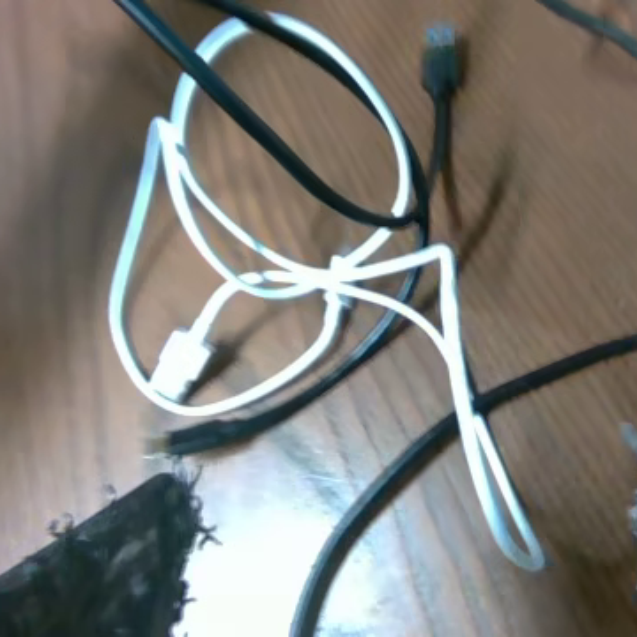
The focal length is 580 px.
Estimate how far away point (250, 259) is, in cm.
23.2
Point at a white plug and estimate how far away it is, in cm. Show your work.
Position in the image: (186, 353)
Opposite edges: (159, 393), (197, 336)
Span in pixels = sqrt((197 - 159)^2 + (393 - 336)^2) = 69 px
True span ≈ 2.6 cm
Distance = focal length * true span / span in pixels = 580 * 2.6 / 69 = 21.9 cm
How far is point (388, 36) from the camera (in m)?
0.263
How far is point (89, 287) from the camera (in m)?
0.247
